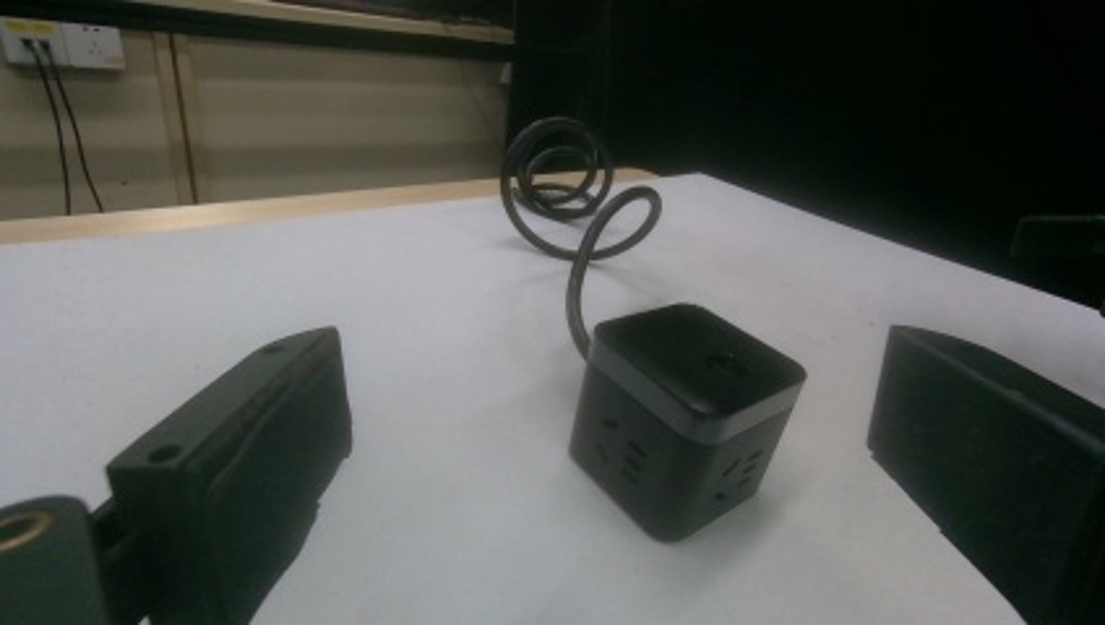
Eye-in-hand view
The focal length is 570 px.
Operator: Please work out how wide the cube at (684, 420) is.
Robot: 3.0 inches
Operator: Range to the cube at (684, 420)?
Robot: 6.7 inches
